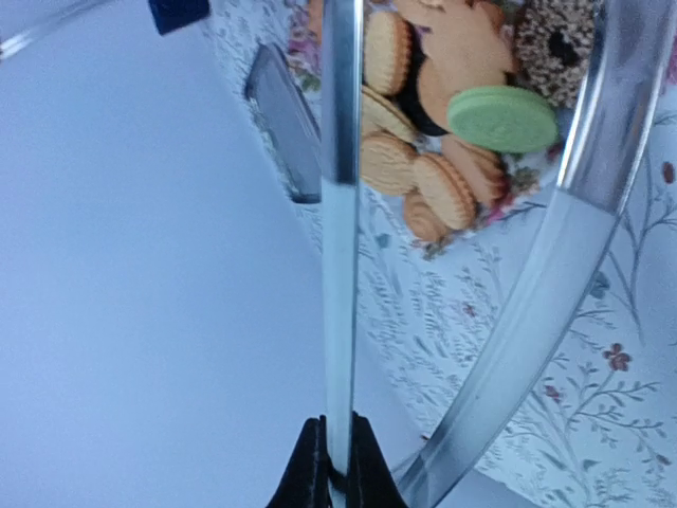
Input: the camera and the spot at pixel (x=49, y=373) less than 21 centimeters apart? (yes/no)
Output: No.
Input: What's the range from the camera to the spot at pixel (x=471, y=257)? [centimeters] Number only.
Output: 23.0
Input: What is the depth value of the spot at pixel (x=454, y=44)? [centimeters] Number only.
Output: 11.4
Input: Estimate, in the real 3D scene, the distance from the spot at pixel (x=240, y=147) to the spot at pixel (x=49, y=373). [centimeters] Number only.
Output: 54.4
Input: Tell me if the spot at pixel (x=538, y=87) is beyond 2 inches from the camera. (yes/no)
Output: Yes.
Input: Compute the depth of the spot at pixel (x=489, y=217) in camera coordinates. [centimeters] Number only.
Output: 17.2
